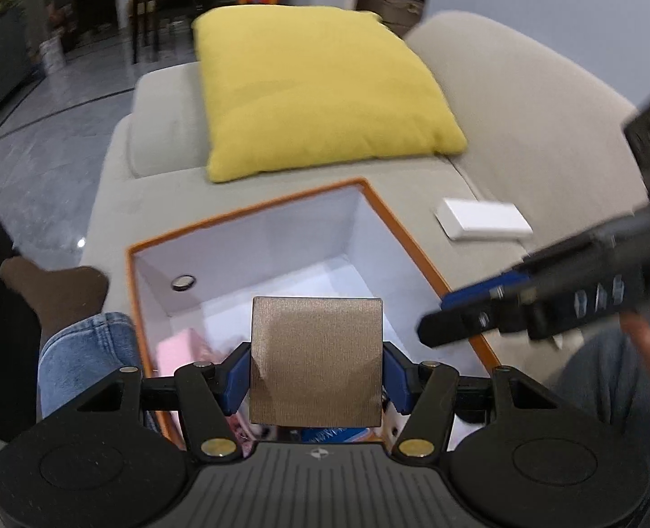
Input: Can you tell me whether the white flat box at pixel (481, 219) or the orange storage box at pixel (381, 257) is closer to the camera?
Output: the orange storage box
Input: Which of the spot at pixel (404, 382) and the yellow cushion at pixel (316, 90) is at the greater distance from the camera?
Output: the yellow cushion at pixel (316, 90)
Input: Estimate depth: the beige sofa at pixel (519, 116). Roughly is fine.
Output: 44 cm
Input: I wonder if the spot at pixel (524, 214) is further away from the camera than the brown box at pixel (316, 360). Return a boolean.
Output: true
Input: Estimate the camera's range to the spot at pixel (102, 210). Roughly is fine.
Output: 44 cm
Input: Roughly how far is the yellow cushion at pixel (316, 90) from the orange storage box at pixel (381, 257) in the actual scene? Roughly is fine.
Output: 30 cm
